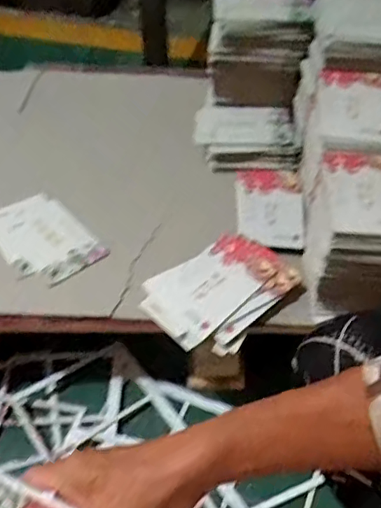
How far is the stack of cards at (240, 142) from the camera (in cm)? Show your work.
Opposite edges: (193, 137), (299, 138)
Real span ≈ 16.9 cm
Span in the image = √((299 - 193)² + (138 - 137)²) = 106 px
Focal length ≈ 540 px
Depth = focal length · real span / span in the image = 540 · 16.9 / 106 = 86.1 cm
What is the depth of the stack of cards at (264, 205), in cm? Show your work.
Opposite edges: (272, 170), (272, 249)
Real span ≈ 11.4 cm
Span in the image = 249 - 170 = 79 px
Depth = focal length · real span / span in the image = 540 · 11.4 / 79 = 77.9 cm
